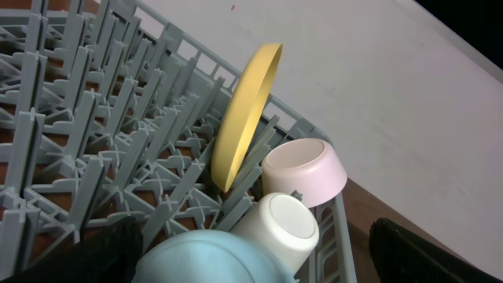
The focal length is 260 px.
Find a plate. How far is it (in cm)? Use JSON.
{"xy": [244, 114], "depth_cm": 23.3}
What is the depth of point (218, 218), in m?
0.30
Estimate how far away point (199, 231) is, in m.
0.16
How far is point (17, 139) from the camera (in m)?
0.17
